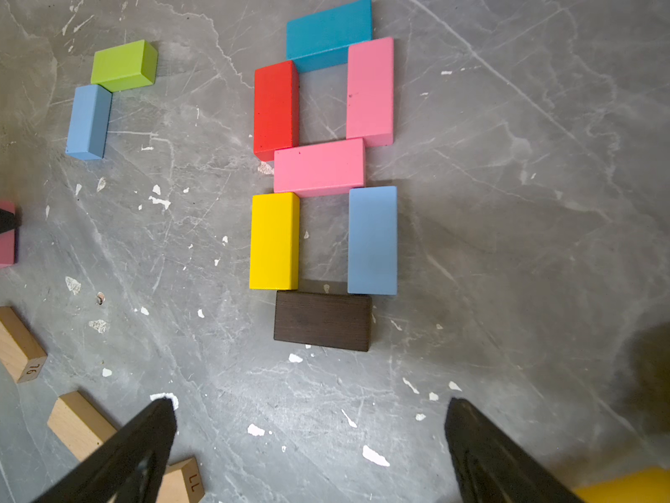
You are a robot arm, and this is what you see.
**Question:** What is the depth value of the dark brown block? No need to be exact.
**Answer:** Roughly 171 millimeters from the viewpoint.

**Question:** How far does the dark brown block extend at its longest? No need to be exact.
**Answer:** Somewhere around 58 millimeters.

